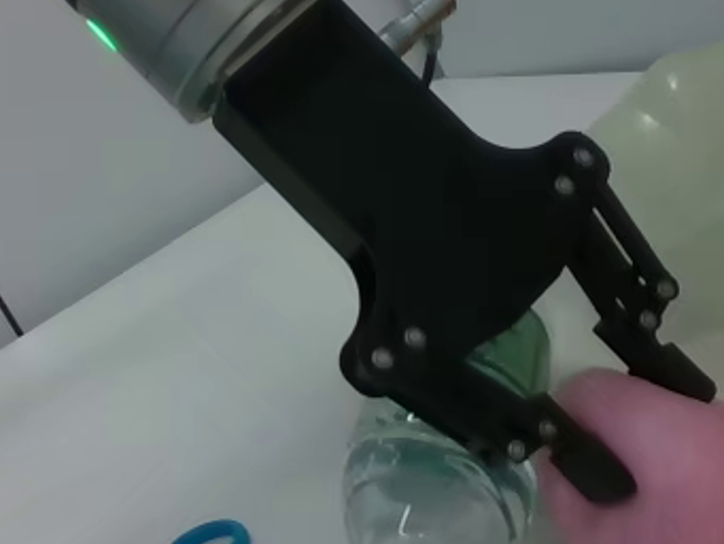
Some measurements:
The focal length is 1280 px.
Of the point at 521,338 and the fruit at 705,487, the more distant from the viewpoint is the point at 521,338.
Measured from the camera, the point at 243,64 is 31.6 centimetres away.
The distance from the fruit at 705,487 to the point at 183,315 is 44.9 centimetres.
